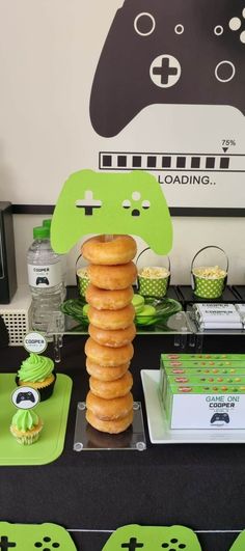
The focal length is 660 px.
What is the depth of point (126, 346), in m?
1.043
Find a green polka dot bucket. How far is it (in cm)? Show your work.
Pixel: (209, 277)
Edges: (207, 298), (212, 245)
Size in the image = √((212 − 207)² + (298 − 245)²) = 53 px
True size ≈ 11.5 cm
Depth = focal length × true size / size in the image = 660 × 11.5 / 53 = 143.2 cm
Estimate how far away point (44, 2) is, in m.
1.339
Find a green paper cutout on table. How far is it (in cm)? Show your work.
Pixel: (111, 210)
Edges: (55, 209), (168, 211)
Size in the image = √((168 − 55)² + (211 − 209)²) = 113 px
True size ≈ 16.7 cm
Depth = focal length × true size / size in the image = 660 × 16.7 / 113 = 97.5 cm
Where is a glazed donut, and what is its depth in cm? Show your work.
Pixel: (109, 249)
Edges: (81, 251), (136, 248)
Size in the image = √((136 − 81)² + (251 − 248)²) = 55 px
True size ≈ 8.2 cm
Depth = focal length × true size / size in the image = 660 × 8.2 / 55 = 98.4 cm
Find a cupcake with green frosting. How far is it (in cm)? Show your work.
Pixel: (37, 375)
Edges: (27, 358), (50, 395)
Size in the image = √((50 − 27)² + (395 − 358)²) = 44 px
True size ≈ 7.4 cm
Depth = focal length × true size / size in the image = 660 × 7.4 / 44 = 111.0 cm
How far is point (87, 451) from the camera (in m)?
1.016
